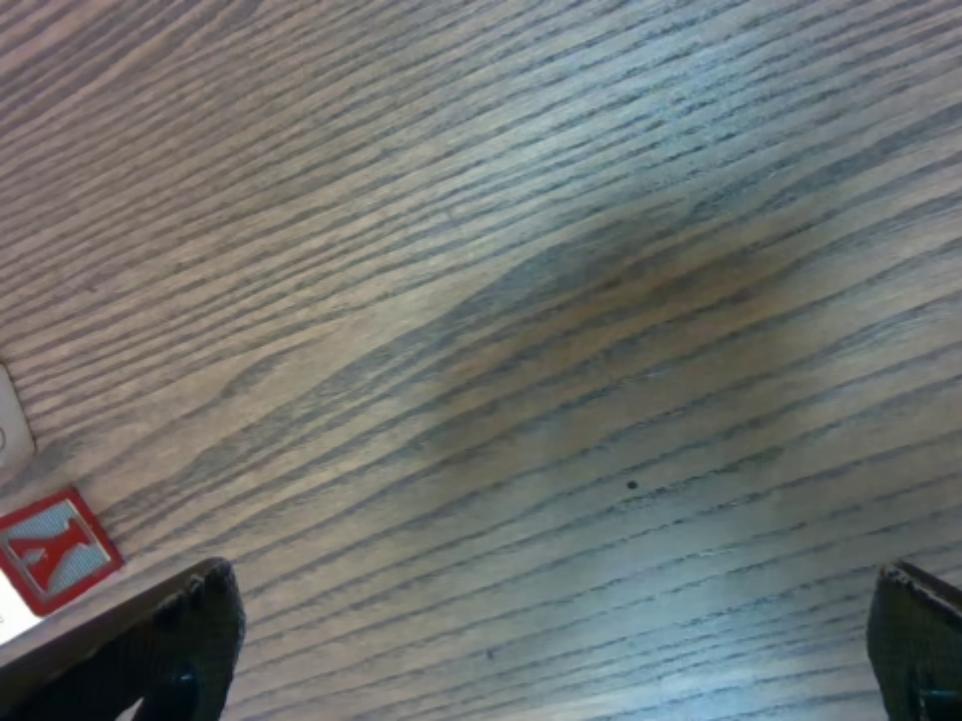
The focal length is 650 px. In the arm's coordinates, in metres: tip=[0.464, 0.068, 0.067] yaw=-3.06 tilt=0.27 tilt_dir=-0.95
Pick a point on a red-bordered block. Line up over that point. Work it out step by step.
Red-bordered block: pixel (47, 541)
Spot straight below the gripper: (592, 438)
Error right in the picture ≈ -0.152 m
Error up in the picture ≈ -0.035 m
Picture right, in the arm's axes = (cos(yaw), sin(yaw)) = (cos(-3.06), sin(-3.06)) = (-0.997, -0.082)
Picture up, in the arm's axes = (-sin(yaw), cos(yaw)) = (0.082, -0.997)
Move = error right × picture right + error up × picture up = -0.152 × (-0.997, -0.082) + (-0.035) × (0.082, -0.997) = (0.149, 0.047) m
Target = tip + move = (0.464, 0.068) + (0.149, 0.047) = (0.613, 0.115) m
Distance to move = √(0.149² + 0.047²) = 0.156 m
Already lined up (within 0.02 m)? 0.156 ≥ 0.02, so no
